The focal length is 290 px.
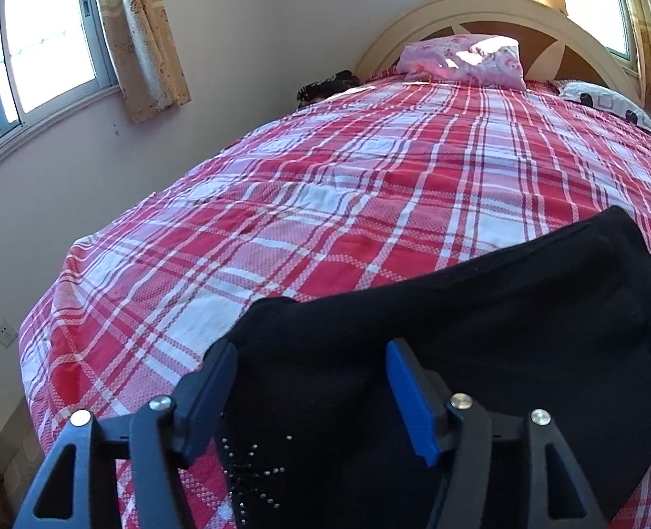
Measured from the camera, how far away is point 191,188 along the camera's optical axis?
14.22 inches

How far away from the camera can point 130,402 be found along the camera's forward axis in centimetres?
13.2

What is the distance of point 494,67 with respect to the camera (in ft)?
2.593

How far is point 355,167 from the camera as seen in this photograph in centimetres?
31.8

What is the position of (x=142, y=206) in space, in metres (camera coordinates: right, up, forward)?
(-0.278, 0.091, 0.376)

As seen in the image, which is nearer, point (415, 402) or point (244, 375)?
point (415, 402)

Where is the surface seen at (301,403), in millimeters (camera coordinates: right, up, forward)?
(-8, -48, 93)

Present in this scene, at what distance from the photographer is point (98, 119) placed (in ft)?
2.582

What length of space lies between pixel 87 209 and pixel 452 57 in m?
1.568

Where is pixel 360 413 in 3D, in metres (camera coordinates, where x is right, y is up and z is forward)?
(0.013, -0.053, 0.094)

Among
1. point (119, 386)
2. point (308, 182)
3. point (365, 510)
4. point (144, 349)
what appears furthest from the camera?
point (308, 182)

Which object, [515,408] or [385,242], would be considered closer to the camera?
[515,408]

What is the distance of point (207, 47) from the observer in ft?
3.619

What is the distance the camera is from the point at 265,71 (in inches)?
58.12

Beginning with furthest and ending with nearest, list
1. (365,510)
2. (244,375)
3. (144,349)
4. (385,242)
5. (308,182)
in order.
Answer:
(308,182), (385,242), (144,349), (244,375), (365,510)

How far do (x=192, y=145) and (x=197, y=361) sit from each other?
1.356 meters

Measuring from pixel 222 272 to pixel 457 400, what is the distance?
179 mm

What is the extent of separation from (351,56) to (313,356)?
6.214ft

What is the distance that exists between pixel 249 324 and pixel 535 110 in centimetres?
88.5

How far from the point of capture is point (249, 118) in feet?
4.811

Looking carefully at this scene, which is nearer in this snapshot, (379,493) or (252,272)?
(379,493)

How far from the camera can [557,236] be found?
12.6 cm

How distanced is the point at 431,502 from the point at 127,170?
1334 mm
